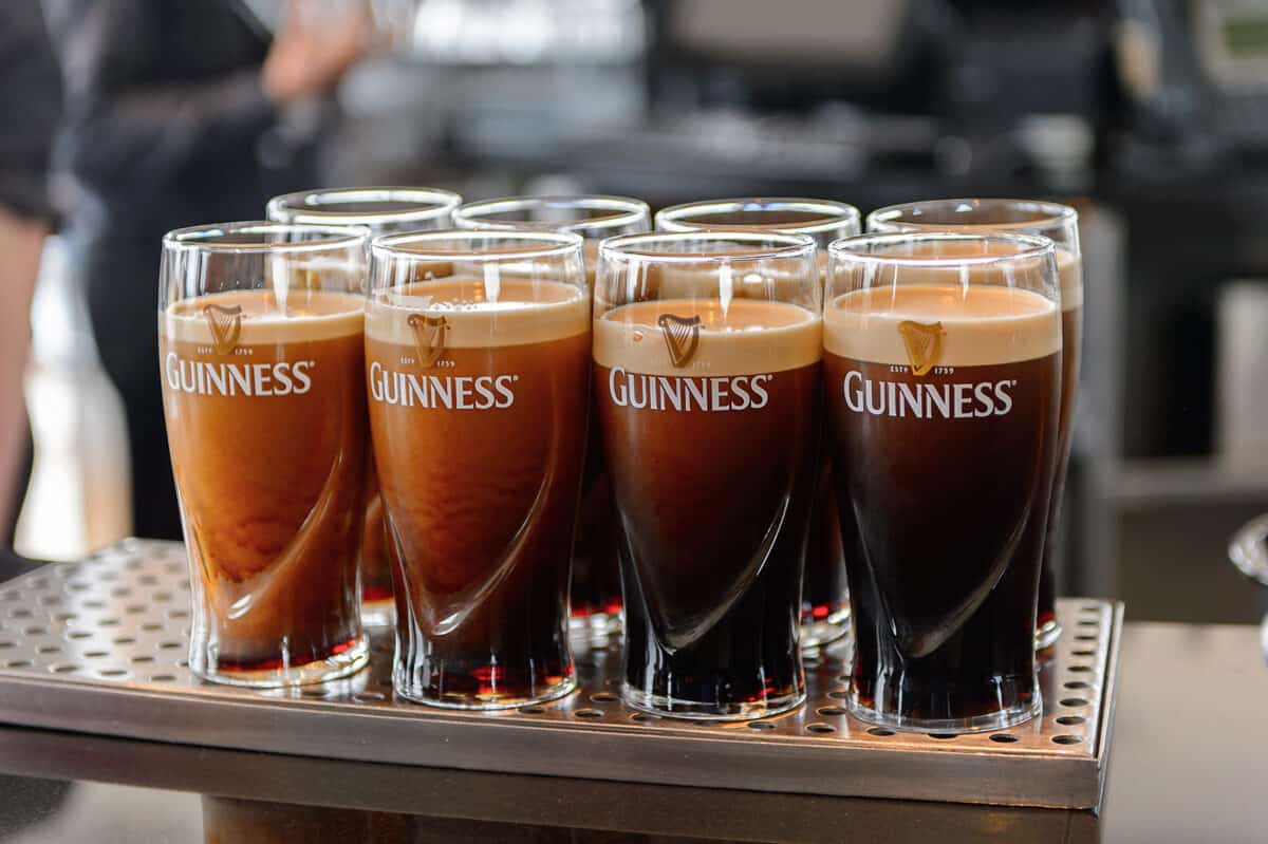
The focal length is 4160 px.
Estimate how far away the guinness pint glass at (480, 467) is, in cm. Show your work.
Endpoints: (477, 229), (477, 708)
Real size ~ 18.9 cm
Size in pixels = 708 - 229 = 479 px
Depth = focal length * real size / size in pixels = 4160 * 18.9 / 479 = 164.1 cm
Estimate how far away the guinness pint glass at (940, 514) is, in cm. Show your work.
Endpoints: (940, 234), (940, 734)
Real size ~ 19.3 cm
Size in pixels = 734 - 234 = 500 px
Depth = focal length * real size / size in pixels = 4160 * 19.3 / 500 = 160.6 cm
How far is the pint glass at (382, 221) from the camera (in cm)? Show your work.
Endpoints: (434, 190), (365, 621)
Real size ~ 18.7 cm
Size in pixels = sqrt((434 - 365)**2 + (621 - 190)**2) = 436 px
Depth = focal length * real size / size in pixels = 4160 * 18.7 / 436 = 178.4 cm
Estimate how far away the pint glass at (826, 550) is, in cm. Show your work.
Endpoints: (801, 198), (801, 645)
Real size ~ 18.7 cm
Size in pixels = 645 - 198 = 447 px
Depth = focal length * real size / size in pixels = 4160 * 18.7 / 447 = 174.0 cm
